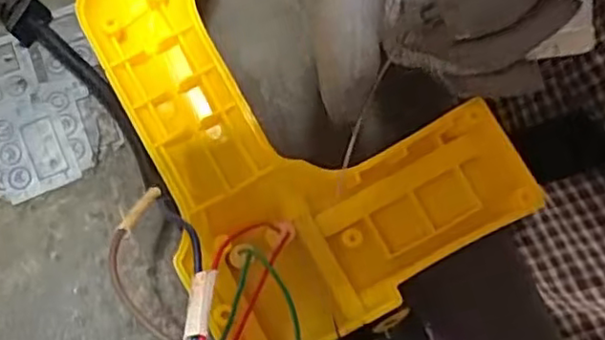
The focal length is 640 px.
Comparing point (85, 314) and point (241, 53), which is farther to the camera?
point (241, 53)

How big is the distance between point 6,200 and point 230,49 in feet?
0.35

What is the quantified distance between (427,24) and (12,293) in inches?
6.54

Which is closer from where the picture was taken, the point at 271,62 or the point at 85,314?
the point at 85,314

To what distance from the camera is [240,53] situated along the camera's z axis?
0.26 metres

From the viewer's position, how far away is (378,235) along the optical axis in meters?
0.24

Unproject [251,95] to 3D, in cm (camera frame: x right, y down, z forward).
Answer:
(-2.1, -2.9, 25.6)

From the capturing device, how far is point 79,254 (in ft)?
0.75

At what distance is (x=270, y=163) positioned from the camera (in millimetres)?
221

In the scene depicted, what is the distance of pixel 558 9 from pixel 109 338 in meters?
0.18

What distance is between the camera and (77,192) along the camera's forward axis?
0.769 feet

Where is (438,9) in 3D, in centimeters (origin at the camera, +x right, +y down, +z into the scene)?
(3.4, -4.2, 18.5)

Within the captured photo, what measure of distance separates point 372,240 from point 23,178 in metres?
0.13

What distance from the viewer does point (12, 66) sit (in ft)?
0.80

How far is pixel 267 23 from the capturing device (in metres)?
0.27

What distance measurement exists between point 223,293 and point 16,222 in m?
0.09

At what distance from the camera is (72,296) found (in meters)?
0.22

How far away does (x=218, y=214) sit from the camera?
0.22 m

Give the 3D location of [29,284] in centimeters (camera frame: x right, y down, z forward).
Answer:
(-10.1, 4.2, 22.2)

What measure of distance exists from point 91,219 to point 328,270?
3.52 inches
